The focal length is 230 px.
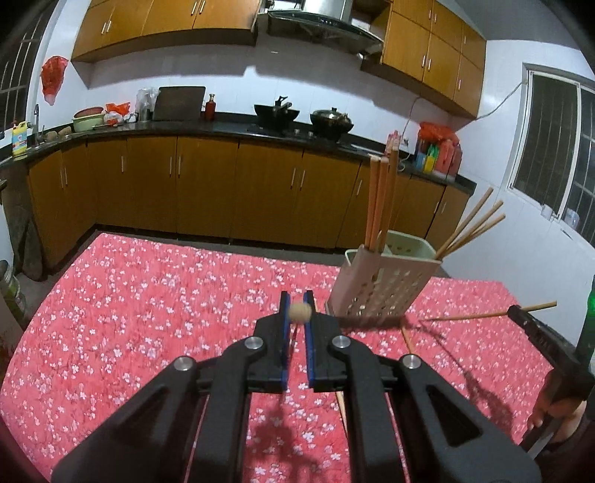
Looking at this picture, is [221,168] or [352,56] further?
[352,56]

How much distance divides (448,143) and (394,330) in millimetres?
1911

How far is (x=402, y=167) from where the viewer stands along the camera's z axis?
1.377 m

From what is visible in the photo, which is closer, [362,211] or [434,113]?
[362,211]

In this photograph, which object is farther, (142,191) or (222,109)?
(222,109)

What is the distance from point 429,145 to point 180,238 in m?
2.245

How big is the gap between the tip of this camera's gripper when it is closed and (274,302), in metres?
0.224

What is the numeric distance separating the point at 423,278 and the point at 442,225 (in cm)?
177.5

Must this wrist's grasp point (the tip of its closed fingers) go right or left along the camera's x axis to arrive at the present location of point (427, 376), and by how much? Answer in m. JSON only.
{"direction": "right", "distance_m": 0.044}

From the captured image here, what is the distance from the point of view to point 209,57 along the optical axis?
4.126 feet

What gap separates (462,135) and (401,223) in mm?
1204

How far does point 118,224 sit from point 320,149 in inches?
59.20

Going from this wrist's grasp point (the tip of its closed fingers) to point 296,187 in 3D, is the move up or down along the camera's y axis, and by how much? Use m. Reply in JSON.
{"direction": "up", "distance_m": 0.370}

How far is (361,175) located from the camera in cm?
138.3

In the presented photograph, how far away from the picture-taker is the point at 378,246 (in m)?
0.244

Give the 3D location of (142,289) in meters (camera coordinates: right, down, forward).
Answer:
(-0.239, 0.073, 0.291)

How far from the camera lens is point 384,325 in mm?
342

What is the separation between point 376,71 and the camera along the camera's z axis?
136.9cm

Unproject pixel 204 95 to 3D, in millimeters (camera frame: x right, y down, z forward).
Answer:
(-723, -1160, 1420)

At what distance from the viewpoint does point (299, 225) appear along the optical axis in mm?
1527

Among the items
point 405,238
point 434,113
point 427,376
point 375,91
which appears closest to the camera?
point 427,376

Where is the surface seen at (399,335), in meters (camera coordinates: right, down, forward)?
(0.171, 0.154, 0.330)

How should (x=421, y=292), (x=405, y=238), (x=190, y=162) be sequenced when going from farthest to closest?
(x=190, y=162), (x=421, y=292), (x=405, y=238)

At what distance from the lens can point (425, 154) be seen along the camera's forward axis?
1.749 metres

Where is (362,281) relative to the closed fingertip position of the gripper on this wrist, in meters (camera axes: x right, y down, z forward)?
(0.084, 0.015, 0.148)

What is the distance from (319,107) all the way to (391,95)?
68.6cm

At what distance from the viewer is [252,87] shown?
1452 mm
